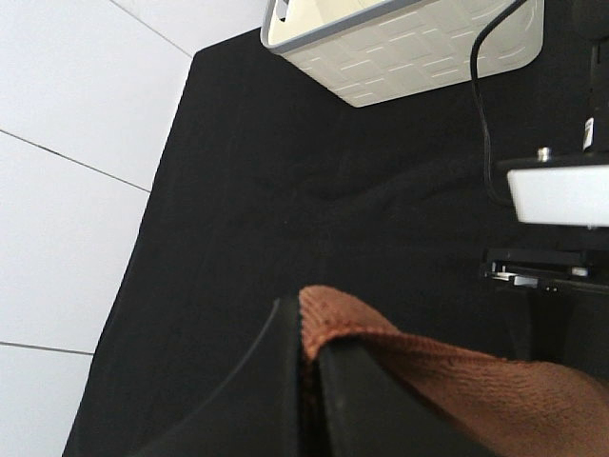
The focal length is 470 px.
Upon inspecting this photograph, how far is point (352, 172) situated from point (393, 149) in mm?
76

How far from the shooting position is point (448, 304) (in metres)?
0.583

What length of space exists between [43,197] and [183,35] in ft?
1.667

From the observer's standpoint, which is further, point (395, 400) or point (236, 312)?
point (236, 312)

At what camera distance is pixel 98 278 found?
1.059 meters

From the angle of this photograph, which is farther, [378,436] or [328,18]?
[328,18]

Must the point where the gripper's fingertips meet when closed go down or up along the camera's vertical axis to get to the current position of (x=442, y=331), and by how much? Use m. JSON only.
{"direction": "down", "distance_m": 0.120}

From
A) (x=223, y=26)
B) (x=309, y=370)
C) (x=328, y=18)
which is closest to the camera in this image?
(x=309, y=370)

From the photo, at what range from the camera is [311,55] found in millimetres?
663

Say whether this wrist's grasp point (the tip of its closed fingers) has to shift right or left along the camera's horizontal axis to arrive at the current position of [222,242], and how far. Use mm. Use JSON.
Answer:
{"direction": "left", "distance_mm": 158}

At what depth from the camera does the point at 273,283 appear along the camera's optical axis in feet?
2.599

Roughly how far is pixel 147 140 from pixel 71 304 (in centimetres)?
40.2

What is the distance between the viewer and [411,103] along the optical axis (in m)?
0.724

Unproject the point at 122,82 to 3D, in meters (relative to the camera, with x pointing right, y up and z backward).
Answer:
(-0.406, 0.282, -1.064)

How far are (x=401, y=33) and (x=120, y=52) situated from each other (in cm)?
71.5

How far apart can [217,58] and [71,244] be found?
0.549 metres

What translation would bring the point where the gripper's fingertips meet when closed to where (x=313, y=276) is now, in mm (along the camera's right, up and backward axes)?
(17, -77, -619)

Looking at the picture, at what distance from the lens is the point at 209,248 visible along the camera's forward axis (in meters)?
0.938

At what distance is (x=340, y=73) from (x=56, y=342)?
812 mm

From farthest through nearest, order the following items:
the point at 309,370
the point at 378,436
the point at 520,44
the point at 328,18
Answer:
the point at 328,18, the point at 520,44, the point at 309,370, the point at 378,436

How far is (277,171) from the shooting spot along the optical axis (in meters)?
0.881

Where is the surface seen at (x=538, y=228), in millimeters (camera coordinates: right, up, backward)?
(270, -24, -544)

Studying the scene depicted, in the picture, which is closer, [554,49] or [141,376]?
[554,49]

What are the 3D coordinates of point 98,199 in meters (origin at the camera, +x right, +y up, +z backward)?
(-0.453, 0.019, -1.048)

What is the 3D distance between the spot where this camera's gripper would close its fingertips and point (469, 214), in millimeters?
529

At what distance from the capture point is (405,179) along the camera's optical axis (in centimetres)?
68.2

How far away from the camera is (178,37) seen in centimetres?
115.7
